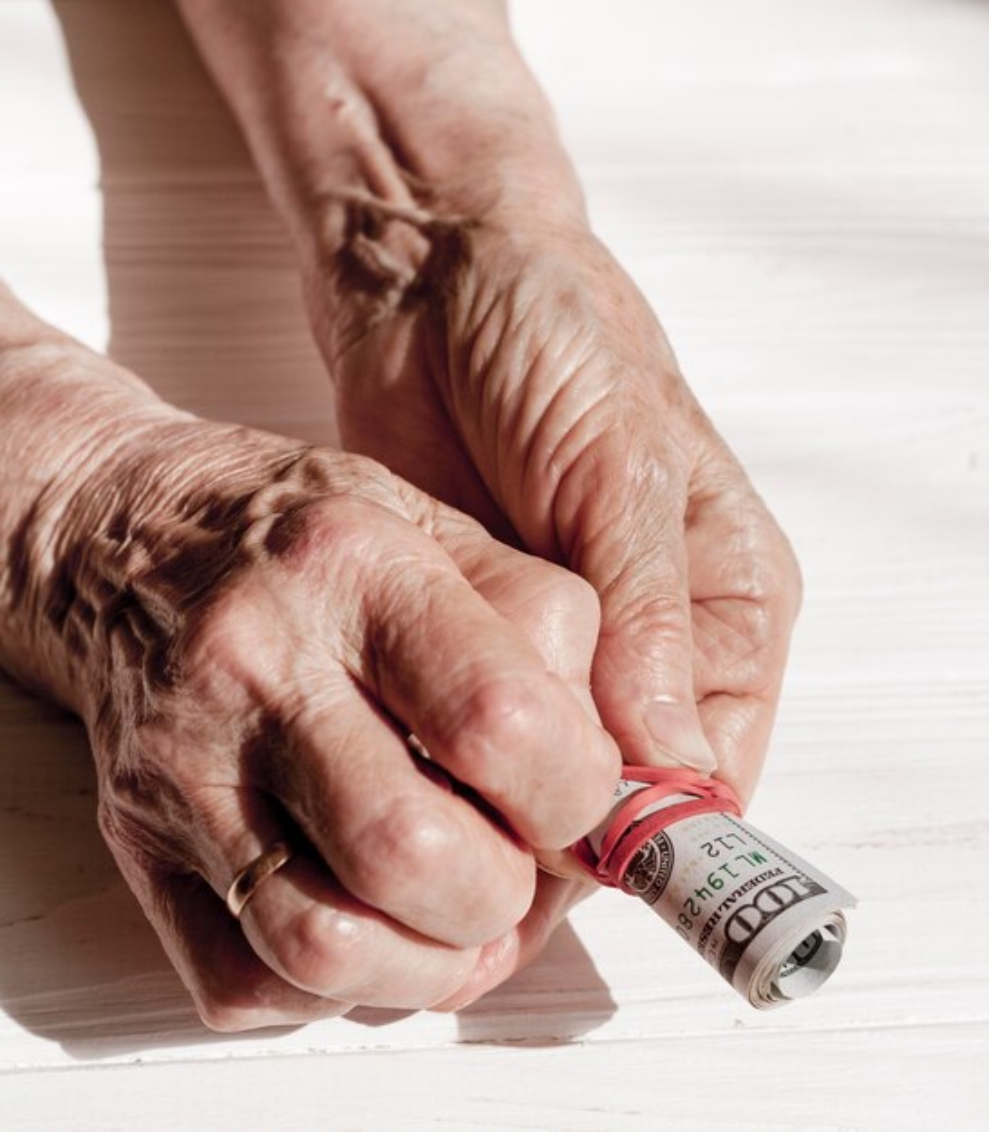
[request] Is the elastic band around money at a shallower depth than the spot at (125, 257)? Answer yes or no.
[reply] Yes.
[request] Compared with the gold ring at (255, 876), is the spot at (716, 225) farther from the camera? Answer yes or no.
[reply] Yes.
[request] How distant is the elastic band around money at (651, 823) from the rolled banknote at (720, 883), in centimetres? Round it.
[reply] Around 2 centimetres.
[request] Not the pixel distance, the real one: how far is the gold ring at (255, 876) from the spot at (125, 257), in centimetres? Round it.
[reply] Around 23 centimetres.
